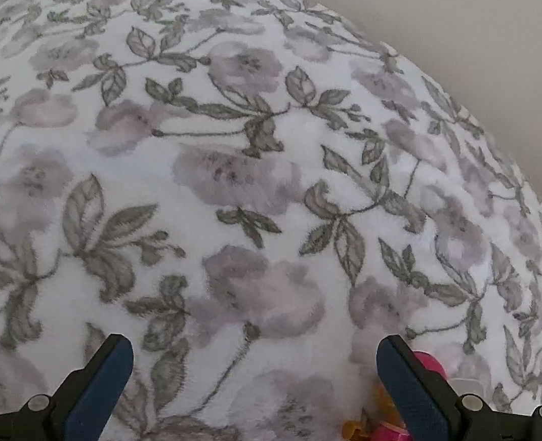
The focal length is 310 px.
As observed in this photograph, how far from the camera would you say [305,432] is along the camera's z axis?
0.134m

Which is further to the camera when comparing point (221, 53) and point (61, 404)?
point (221, 53)

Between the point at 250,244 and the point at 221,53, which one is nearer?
the point at 250,244

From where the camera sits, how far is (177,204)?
168 millimetres

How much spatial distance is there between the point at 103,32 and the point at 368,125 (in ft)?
0.838

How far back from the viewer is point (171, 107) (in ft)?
0.654

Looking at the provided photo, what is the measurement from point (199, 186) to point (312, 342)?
10.7 cm

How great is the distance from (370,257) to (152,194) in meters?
0.135

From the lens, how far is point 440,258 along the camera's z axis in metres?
0.198

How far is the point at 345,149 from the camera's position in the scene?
0.215 m

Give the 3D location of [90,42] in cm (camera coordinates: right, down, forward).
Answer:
(-15.9, -16.8, 21.5)

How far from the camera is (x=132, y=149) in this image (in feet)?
0.559

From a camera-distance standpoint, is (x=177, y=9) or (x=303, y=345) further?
(x=177, y=9)

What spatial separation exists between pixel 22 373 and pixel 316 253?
179mm

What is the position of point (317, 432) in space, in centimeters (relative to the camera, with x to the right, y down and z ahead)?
(2.6, 11.0, 13.5)

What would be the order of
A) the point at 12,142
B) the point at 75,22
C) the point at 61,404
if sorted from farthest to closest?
1. the point at 75,22
2. the point at 12,142
3. the point at 61,404

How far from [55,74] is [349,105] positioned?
247 millimetres

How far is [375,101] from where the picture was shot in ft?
0.837

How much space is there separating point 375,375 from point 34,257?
0.205m

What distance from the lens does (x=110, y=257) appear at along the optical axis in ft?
0.482

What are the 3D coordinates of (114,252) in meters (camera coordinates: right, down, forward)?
(-0.082, 0.015, 0.148)

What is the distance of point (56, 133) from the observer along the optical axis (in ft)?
0.549

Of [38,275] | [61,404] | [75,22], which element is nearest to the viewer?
[61,404]
